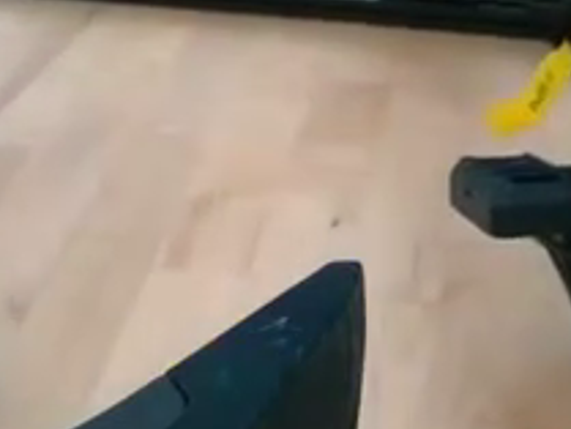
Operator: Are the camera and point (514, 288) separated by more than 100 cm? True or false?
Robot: false
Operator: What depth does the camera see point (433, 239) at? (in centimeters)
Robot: ~44.8 cm
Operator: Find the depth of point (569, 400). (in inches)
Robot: ~14.7 in
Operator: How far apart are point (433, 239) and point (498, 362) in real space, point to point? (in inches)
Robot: ~3.2 in
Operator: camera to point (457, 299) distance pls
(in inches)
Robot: ~16.5 in
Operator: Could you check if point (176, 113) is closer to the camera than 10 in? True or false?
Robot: false
